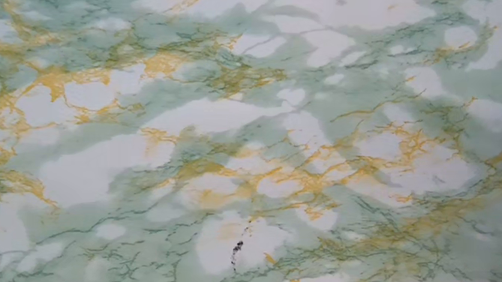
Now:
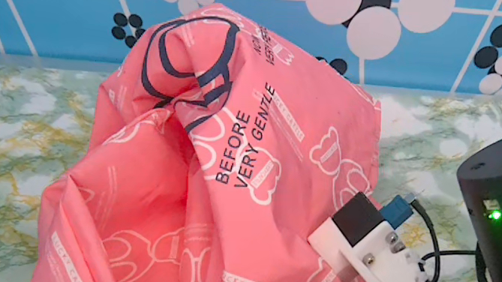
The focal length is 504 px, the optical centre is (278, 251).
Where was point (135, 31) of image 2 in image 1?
out of view
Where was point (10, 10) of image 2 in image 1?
out of view
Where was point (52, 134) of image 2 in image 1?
out of view
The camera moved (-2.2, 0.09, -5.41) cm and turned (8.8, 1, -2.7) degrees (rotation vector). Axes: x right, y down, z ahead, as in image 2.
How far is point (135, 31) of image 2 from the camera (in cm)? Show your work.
In image 1: out of view, so can't triangulate
Depth by eye ≈ 52.5 cm
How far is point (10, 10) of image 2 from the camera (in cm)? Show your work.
In image 1: out of view, so can't triangulate
Depth by eye ≈ 51.0 cm
